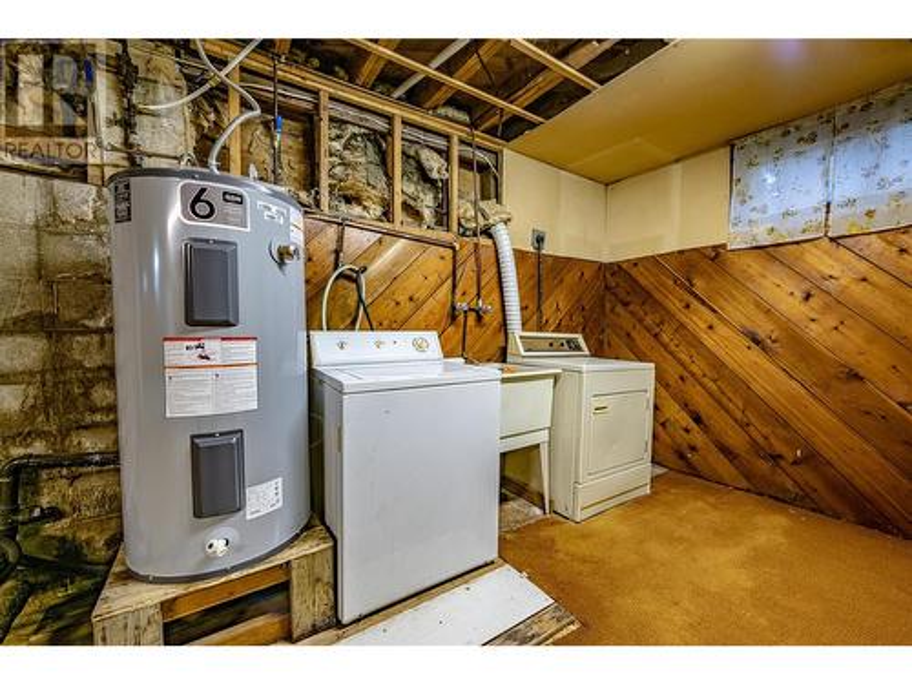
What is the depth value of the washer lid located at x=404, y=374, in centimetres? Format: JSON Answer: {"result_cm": 159.0}
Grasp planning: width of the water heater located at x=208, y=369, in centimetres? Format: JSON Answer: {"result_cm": 53.0}
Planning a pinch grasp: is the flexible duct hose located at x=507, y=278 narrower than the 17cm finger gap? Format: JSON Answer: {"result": true}
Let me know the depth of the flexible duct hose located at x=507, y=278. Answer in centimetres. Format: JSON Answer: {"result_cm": 262.9}
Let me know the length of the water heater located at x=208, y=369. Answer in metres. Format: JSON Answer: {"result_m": 1.143}
